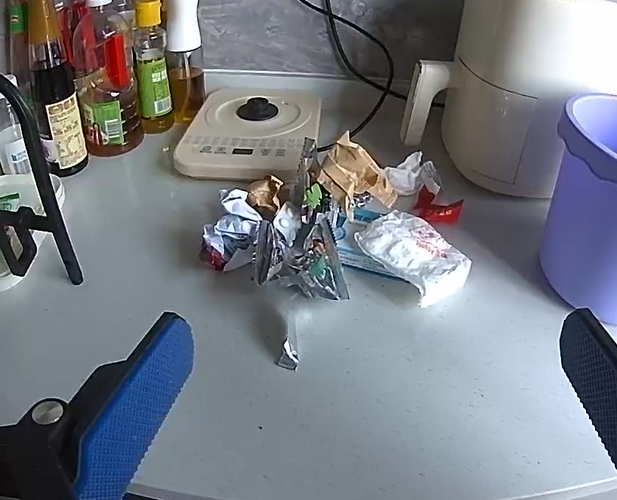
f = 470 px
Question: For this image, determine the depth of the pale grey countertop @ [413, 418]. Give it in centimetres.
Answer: 31.2 centimetres

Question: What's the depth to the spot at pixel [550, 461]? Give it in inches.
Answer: 10.8 inches

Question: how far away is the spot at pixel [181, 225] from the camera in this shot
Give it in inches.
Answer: 18.5 inches

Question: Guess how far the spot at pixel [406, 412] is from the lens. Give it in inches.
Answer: 12.5 inches

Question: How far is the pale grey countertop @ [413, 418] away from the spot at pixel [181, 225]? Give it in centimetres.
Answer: 29.6 centimetres

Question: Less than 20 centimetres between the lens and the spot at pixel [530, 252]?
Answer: No

